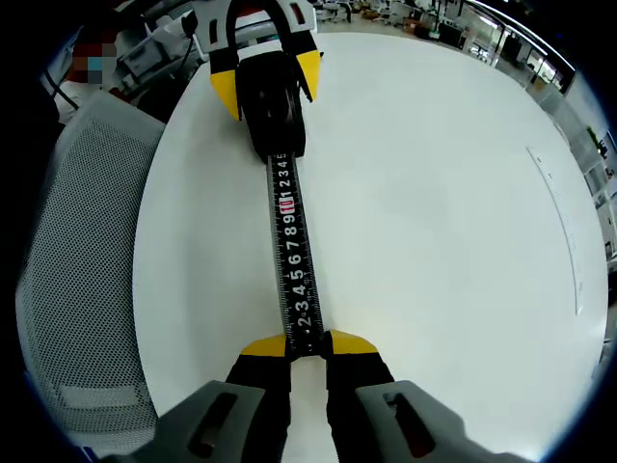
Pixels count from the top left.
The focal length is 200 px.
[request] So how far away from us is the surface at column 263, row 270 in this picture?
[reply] 14.1 cm
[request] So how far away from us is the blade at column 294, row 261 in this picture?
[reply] 12.7 cm
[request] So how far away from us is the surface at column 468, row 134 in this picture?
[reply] 17.3 cm
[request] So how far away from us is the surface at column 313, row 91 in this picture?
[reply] 14.2 cm
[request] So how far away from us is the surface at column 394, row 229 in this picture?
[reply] 14.3 cm
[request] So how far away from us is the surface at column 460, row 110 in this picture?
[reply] 18.9 cm
